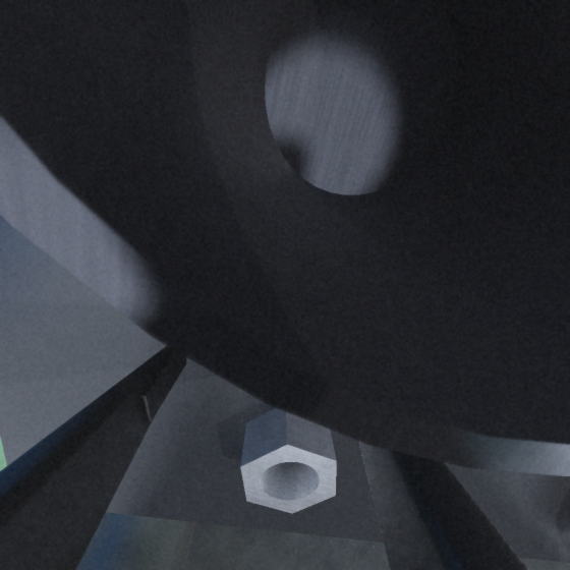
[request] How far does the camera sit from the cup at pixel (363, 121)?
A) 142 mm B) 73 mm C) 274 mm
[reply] B
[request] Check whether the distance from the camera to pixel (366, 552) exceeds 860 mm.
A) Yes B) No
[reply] B
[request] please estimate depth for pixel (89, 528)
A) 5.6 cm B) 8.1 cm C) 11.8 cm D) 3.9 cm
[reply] A
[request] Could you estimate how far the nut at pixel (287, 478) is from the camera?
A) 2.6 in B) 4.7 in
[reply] B
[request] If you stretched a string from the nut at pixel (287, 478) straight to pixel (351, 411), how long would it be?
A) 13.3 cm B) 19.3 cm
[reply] A
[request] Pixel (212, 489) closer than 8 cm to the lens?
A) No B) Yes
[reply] A
